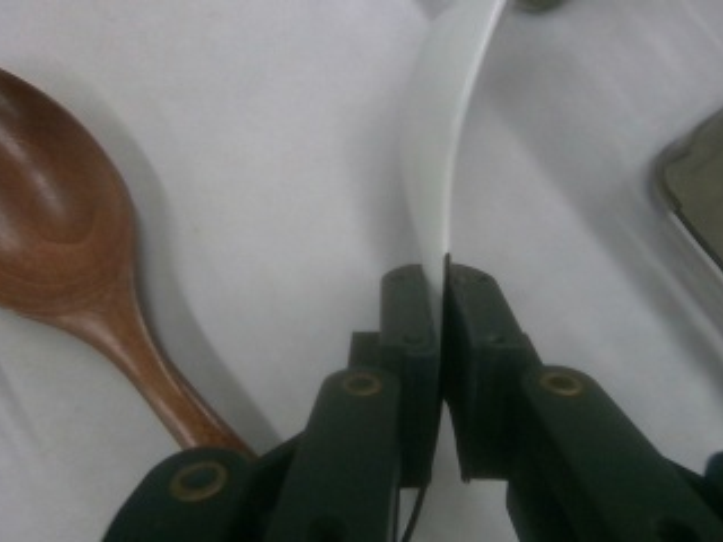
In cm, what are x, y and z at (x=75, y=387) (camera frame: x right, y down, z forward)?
(-6.6, 2.7, 11.8)

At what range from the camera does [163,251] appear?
0.404ft

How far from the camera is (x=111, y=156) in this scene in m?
0.127

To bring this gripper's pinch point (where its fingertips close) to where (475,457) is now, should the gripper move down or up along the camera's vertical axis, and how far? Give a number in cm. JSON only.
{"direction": "down", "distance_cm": 2.1}

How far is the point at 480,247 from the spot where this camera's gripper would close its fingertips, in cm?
2.3

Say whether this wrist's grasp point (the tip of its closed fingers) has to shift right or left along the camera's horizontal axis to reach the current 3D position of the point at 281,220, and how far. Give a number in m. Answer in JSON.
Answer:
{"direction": "left", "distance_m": 0.035}

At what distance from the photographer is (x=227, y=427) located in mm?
115

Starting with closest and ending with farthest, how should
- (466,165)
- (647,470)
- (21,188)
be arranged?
1. (647,470)
2. (21,188)
3. (466,165)

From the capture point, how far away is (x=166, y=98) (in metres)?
0.130

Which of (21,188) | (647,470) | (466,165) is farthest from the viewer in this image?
(466,165)

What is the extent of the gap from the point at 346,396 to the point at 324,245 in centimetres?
6.3

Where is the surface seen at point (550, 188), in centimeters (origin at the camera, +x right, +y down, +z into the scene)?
(5.0, -2.2, 12.6)

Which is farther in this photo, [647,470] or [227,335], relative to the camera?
[227,335]

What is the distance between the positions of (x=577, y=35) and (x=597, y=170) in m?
0.040

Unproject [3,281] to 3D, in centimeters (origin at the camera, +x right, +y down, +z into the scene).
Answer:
(-7.6, 0.2, 10.8)

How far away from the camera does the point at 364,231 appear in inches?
4.89

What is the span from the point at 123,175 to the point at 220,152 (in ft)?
0.081

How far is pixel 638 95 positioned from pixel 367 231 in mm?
85

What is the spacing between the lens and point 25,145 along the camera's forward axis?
0.354 ft

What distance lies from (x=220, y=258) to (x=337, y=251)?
0.029m

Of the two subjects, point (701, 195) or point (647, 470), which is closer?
point (647, 470)

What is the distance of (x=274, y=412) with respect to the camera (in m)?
0.117

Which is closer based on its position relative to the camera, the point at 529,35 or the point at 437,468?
the point at 437,468

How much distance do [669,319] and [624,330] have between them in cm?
1.3

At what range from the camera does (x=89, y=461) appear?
0.377 ft

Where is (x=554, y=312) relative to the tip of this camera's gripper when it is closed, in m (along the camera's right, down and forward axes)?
(0.033, 0.004, 0.009)

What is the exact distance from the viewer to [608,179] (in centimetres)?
12.7
